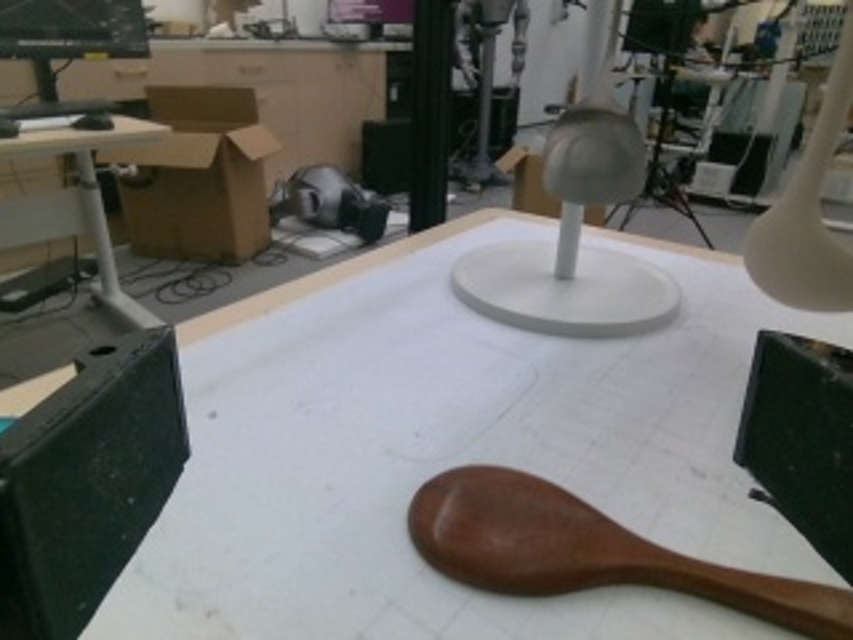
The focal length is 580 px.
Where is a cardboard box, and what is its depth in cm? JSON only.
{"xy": [195, 196], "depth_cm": 222.9}
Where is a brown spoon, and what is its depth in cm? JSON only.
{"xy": [507, 532], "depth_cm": 25.7}
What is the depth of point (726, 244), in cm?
273.8
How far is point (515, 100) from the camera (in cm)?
408.4
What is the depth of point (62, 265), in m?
2.195
